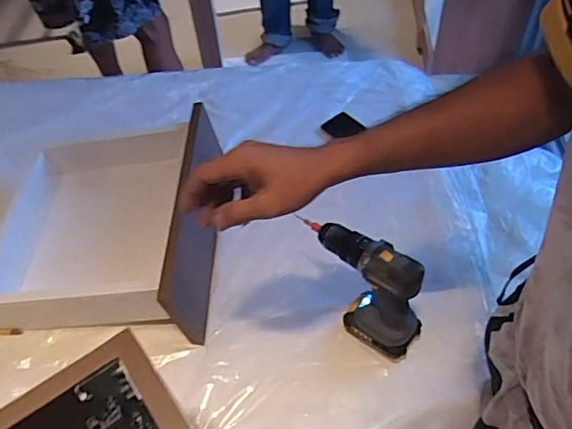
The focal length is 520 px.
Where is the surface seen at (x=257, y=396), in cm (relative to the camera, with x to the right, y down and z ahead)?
(-4.5, 28.4, 81.6)

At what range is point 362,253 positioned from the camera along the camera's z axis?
720mm

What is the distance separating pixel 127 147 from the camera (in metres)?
1.079

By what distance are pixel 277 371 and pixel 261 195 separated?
0.446m

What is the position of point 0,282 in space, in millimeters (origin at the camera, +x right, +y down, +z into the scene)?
(-540, 128, 989)

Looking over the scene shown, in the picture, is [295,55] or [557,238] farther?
[295,55]

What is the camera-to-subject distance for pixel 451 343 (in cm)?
83.1

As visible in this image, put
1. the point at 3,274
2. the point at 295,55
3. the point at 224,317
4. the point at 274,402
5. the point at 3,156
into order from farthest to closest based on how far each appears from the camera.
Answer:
the point at 295,55 > the point at 3,156 > the point at 3,274 > the point at 224,317 > the point at 274,402

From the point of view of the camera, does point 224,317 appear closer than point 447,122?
No

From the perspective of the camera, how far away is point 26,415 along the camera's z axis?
1.420 ft

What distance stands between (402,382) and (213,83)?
2.697 feet

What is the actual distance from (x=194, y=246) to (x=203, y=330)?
0.472ft

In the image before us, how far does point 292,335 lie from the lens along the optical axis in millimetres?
876

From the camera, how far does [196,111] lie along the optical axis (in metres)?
1.007

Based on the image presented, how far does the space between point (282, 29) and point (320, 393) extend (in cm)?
166.5

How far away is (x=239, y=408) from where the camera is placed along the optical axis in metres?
0.806

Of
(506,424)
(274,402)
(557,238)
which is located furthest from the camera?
(274,402)

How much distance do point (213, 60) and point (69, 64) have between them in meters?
0.743

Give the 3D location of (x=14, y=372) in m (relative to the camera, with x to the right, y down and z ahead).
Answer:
(-0.446, 0.260, 0.859)

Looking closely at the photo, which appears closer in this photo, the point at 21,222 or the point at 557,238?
the point at 557,238

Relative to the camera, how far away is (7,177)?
1.153 m

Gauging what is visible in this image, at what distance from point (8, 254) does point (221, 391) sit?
52.1 centimetres

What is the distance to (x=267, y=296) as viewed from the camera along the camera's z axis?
91.9 cm
